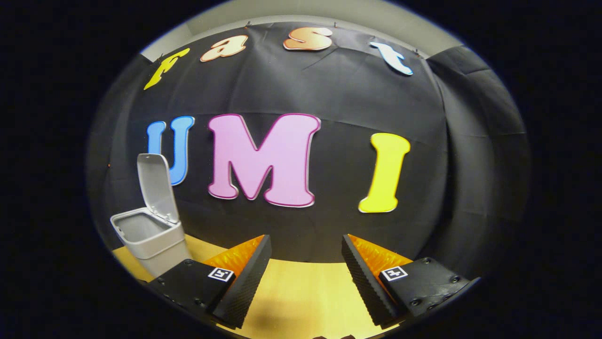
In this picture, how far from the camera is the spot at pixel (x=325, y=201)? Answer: 18.8 inches
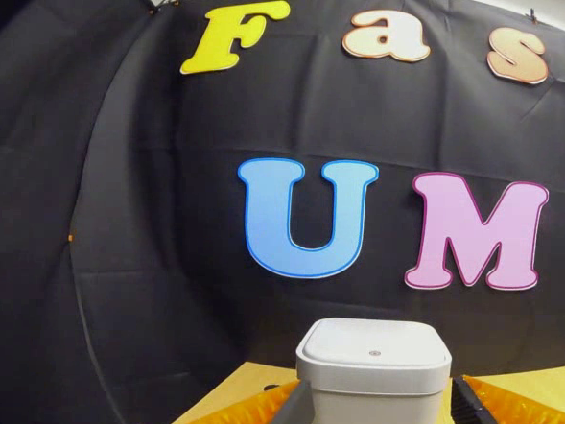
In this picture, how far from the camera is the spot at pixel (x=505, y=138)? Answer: 23.2 inches
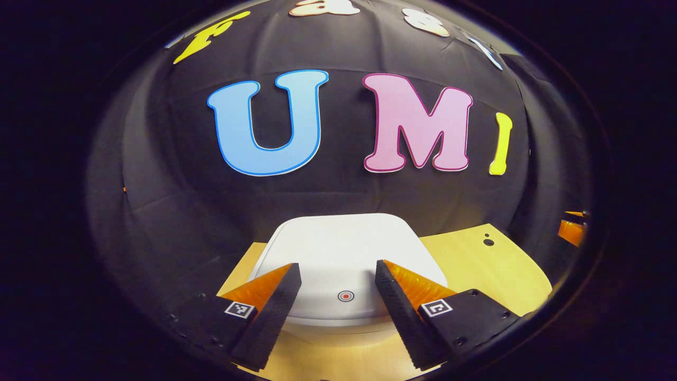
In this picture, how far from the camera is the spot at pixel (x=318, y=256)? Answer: 7.6 inches
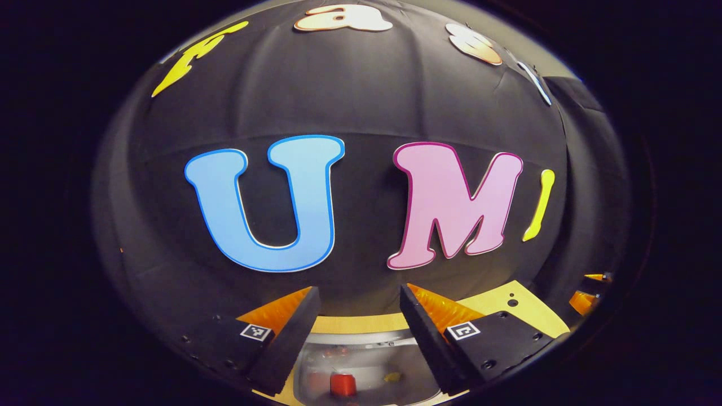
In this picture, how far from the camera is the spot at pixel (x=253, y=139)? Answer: 10.1 inches
